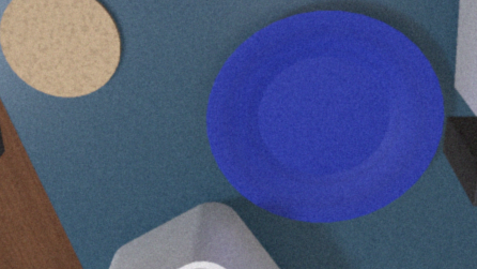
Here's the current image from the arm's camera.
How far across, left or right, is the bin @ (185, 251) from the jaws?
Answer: 5.8 cm to the left
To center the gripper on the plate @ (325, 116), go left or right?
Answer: Right
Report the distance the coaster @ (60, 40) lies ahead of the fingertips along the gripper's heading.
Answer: 30.1 cm
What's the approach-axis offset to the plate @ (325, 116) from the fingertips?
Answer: 29.9 cm
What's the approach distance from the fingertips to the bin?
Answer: 24.5 cm
